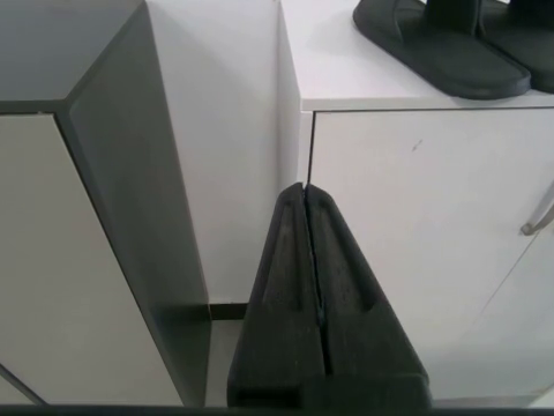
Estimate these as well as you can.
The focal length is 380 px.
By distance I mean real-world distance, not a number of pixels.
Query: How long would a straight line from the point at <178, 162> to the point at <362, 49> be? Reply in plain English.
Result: It's about 38.3 cm.
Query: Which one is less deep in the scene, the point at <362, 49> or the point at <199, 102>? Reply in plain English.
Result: Going with the point at <362, 49>.
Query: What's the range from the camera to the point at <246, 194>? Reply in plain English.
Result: That's 67.2 cm.
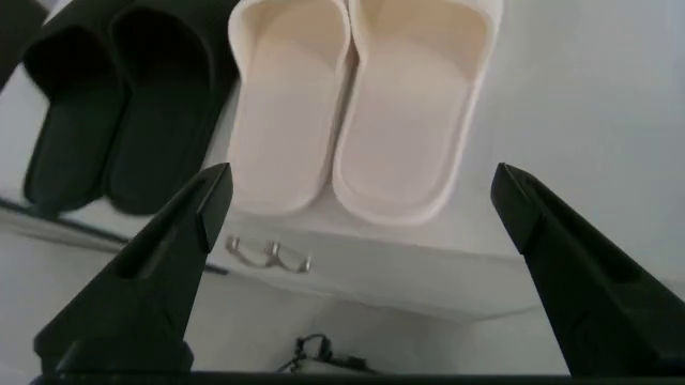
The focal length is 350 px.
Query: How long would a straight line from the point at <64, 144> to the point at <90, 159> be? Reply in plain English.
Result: It's about 4.4 cm.
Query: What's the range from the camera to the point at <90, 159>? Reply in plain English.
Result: That's 33.8 cm.
